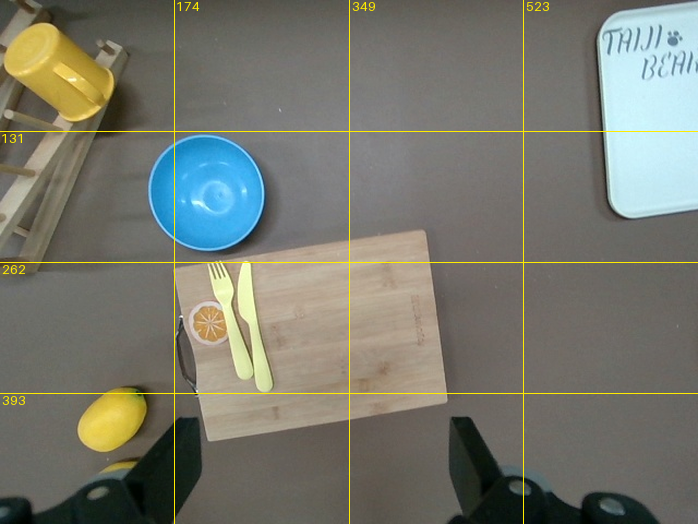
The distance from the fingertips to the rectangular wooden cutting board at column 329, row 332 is 15.6 inches.
